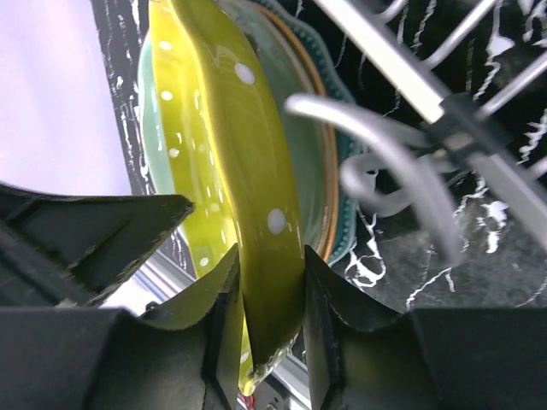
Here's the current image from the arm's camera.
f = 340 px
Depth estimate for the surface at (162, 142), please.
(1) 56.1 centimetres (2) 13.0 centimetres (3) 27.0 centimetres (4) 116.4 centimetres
(3)
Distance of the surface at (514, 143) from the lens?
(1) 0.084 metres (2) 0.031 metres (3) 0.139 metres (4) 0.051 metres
(3)
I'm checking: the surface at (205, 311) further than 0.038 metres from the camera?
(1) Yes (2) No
(1)
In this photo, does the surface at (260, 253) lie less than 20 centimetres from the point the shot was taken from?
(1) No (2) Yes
(2)
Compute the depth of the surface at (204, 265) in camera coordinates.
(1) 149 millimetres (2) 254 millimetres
(2)
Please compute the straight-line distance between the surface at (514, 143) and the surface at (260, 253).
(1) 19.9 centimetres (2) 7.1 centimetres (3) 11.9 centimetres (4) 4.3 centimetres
(3)
